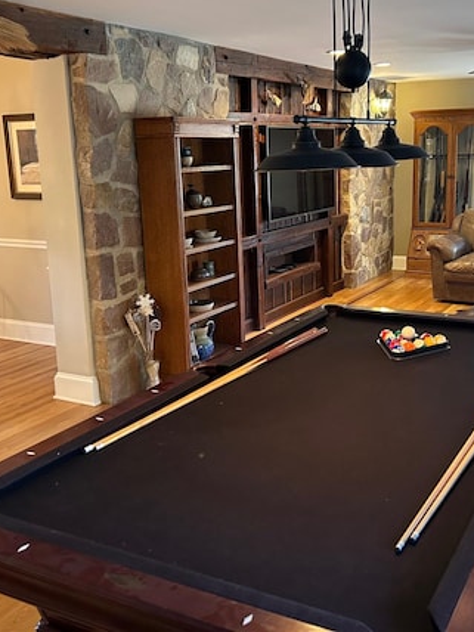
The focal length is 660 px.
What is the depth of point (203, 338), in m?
4.785
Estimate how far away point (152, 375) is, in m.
4.344
